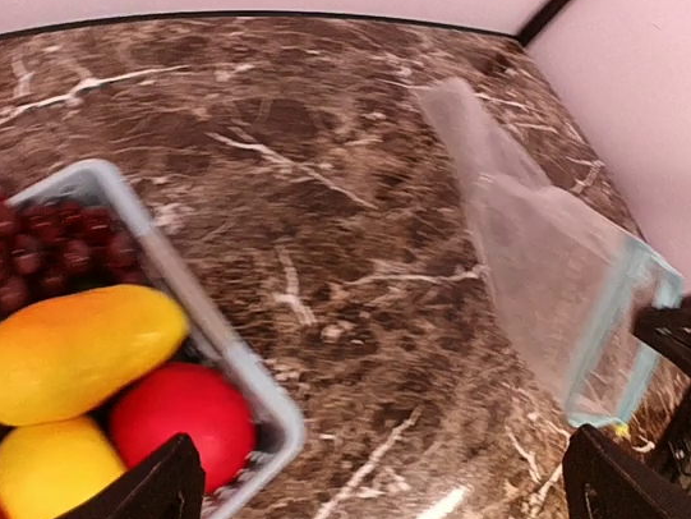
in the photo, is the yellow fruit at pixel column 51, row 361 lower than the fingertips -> no
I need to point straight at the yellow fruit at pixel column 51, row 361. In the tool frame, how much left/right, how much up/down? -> left by 144 mm; down by 27 mm
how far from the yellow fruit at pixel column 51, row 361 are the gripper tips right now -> 155 mm
